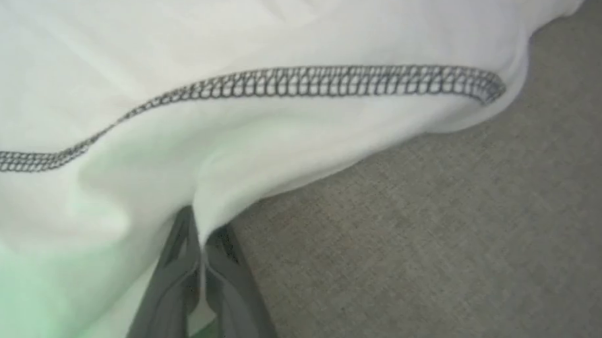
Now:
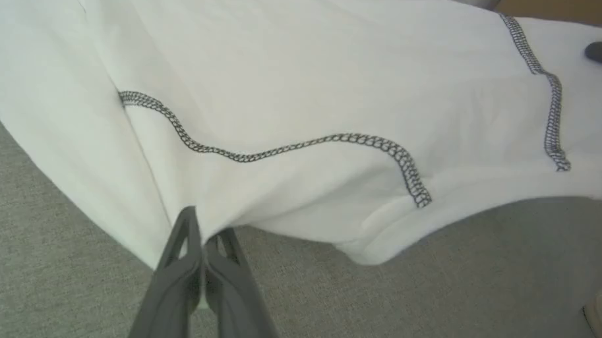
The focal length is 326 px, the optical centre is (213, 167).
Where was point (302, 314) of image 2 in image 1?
out of view
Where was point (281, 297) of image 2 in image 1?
out of view
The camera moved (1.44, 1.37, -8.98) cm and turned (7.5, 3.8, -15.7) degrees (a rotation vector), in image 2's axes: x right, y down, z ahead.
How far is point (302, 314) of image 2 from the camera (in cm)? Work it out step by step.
Match in image 1: out of view, so can't triangulate
Depth ≈ 16.8 cm
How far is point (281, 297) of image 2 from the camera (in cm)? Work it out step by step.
Match in image 1: out of view, so can't triangulate
Depth ≈ 17.0 cm
